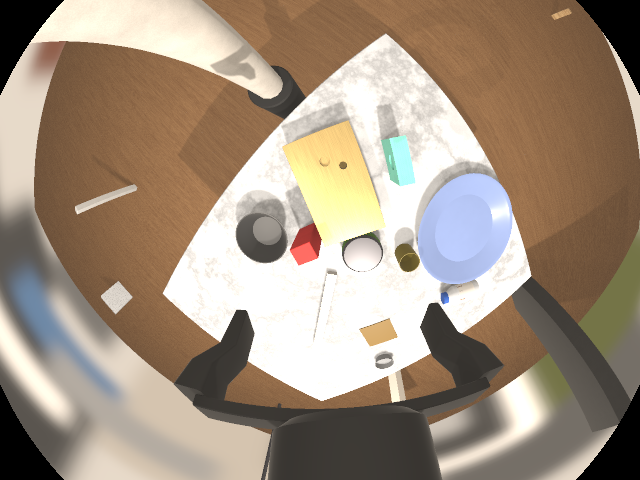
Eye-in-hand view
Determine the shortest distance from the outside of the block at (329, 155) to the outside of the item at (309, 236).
roughly 0.6 cm
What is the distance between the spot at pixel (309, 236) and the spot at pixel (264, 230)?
roughly 13.3 cm
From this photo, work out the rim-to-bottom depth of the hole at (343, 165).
roughly 2.7 cm
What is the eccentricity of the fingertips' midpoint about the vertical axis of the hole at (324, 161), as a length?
roughly 7.5 cm
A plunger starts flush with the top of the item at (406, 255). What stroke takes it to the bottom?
roughly 4.2 cm
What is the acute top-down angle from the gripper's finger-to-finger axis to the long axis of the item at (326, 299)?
roughly 81°
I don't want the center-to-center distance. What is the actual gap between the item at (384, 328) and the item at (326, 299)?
roughly 9.5 cm
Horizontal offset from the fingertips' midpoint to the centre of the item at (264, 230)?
roughly 17.4 cm
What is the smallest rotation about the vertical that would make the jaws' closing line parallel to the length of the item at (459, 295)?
roughly 15°
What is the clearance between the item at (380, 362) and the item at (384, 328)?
roughly 5.9 cm
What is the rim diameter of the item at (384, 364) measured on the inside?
roughly 6.0 cm
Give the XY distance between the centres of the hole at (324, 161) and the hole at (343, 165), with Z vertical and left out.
roughly 3.2 cm
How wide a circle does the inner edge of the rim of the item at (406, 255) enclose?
roughly 4.3 cm
